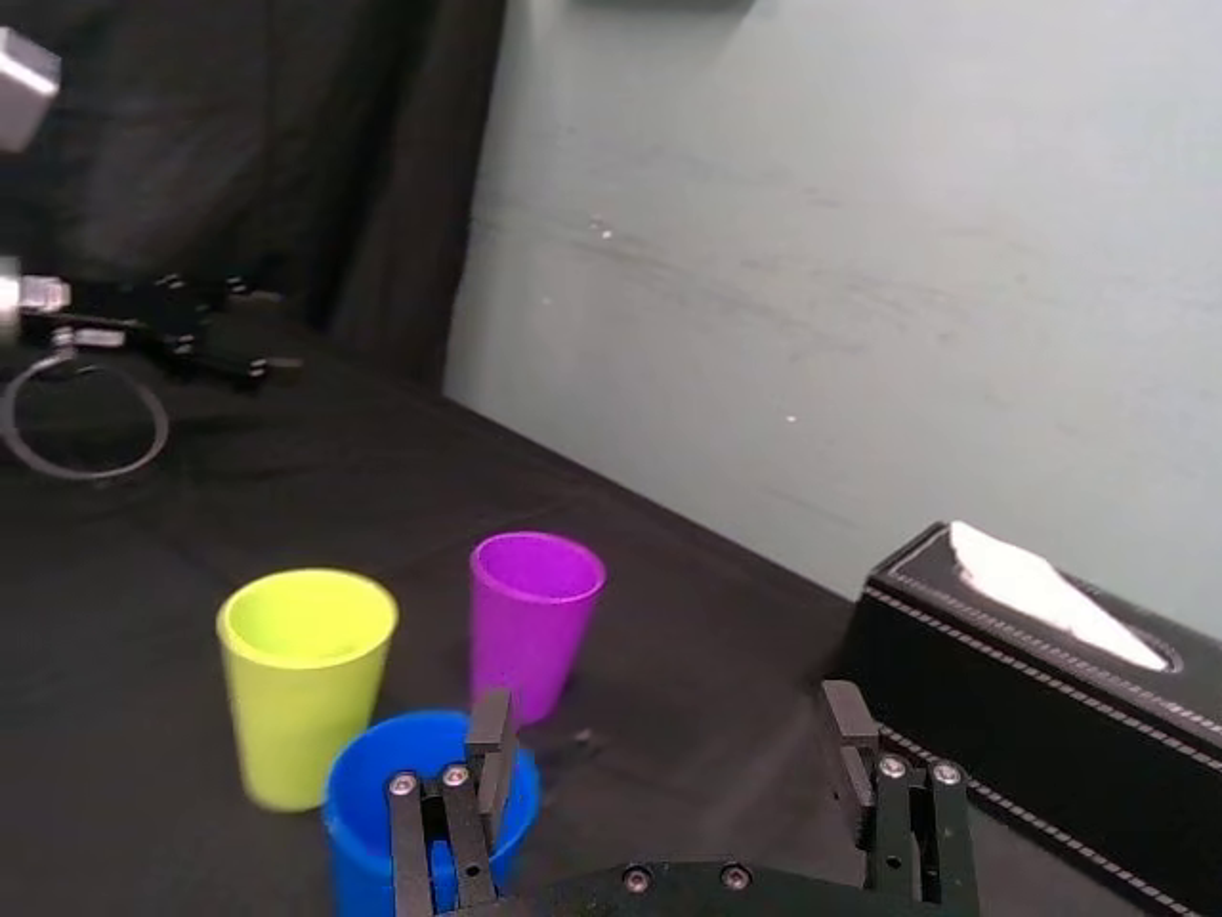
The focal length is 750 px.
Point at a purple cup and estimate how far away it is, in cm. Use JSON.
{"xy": [531, 614], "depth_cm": 34.0}
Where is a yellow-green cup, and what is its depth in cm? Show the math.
Location: (308, 671)
Endpoints: (230, 702), (382, 676)
Span in the image = √((382 − 230)² + (702 − 676)²) = 154 px
Physical span ≈ 5.6 cm
Distance = focal length × physical span ÷ span in the image = 750 × 5.6 ÷ 154 = 27.3 cm
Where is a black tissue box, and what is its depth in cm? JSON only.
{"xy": [1030, 686], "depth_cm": 36.2}
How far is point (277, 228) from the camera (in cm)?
90.6
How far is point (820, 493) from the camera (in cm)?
84.3
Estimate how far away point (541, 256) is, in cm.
104.5
